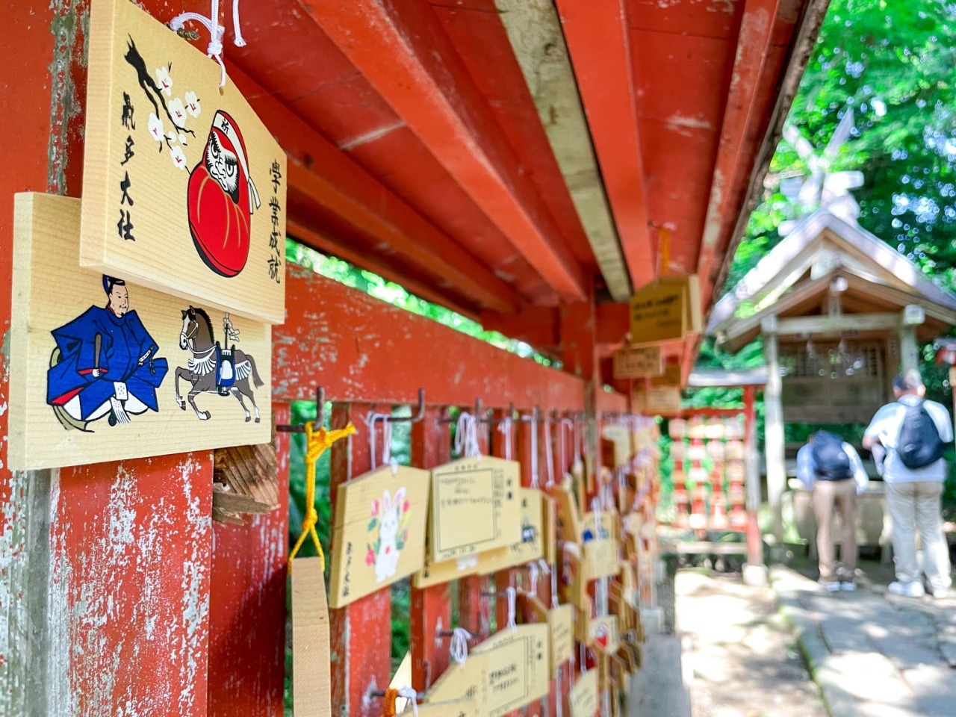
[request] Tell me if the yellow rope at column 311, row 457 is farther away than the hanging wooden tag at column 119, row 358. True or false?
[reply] true
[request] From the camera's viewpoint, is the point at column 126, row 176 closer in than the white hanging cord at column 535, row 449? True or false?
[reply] true
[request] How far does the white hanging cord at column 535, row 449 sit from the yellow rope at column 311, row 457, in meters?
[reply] 0.687 meters
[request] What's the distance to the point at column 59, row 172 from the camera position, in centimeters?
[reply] 37.5 centimeters
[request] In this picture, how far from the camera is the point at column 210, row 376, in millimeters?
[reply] 441 millimeters
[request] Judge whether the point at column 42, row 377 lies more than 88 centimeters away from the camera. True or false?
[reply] false
